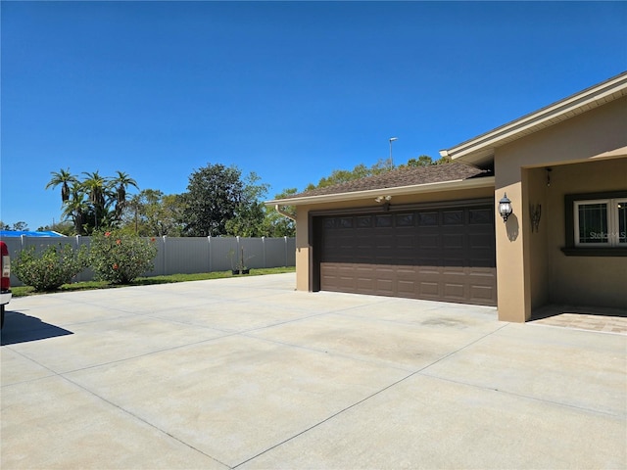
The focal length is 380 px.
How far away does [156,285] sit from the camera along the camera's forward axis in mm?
15055

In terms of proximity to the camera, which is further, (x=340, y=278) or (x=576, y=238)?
(x=340, y=278)

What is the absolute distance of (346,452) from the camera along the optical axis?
8.83 ft

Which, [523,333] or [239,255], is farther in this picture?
[239,255]

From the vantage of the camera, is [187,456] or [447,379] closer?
[187,456]

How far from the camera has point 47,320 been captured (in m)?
7.93

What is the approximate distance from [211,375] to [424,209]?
7.11 metres

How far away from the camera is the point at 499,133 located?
702cm

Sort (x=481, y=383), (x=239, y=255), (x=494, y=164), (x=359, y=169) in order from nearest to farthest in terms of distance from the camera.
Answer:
(x=481, y=383)
(x=494, y=164)
(x=239, y=255)
(x=359, y=169)

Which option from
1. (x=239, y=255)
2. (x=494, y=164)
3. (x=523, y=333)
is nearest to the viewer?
(x=523, y=333)

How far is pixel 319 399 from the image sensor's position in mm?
3678

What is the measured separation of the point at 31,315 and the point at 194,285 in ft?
21.4

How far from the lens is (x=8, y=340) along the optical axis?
6293mm

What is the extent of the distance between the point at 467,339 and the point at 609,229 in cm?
492

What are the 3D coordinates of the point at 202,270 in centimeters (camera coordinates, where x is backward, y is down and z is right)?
(-2084, 196, -610)

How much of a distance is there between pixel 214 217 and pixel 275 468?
32.7m

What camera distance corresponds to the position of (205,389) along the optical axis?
396 cm

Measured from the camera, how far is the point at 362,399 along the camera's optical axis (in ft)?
12.0

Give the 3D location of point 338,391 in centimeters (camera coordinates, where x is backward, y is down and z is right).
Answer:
(-387, 159, 25)

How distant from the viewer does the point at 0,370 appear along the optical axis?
4691 millimetres

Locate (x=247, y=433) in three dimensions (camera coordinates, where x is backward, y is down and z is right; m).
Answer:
(-3.02, 1.58, -0.53)

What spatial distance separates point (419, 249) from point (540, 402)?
6541 millimetres

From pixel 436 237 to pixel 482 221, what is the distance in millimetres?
1182
